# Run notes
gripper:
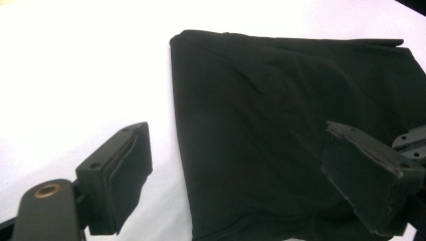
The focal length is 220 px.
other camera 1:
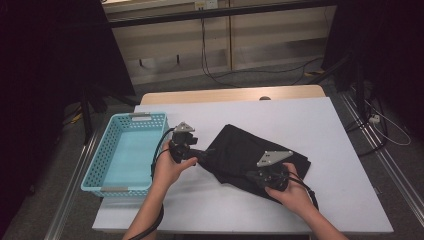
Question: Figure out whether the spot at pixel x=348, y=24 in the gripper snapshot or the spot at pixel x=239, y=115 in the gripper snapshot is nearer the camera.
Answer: The spot at pixel x=239, y=115 in the gripper snapshot is closer.

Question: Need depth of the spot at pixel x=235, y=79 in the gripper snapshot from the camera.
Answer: Depth: 0.221 m.

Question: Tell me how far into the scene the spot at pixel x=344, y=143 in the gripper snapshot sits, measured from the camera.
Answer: 0.082 m, roughly.

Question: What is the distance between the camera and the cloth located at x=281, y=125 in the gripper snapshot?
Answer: Somewhere near 0.202 m.

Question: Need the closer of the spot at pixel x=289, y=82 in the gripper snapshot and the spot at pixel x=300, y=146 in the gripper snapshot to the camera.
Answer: That would be the spot at pixel x=300, y=146 in the gripper snapshot.

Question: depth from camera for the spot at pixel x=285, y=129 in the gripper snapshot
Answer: I'd estimate 0.200 m.

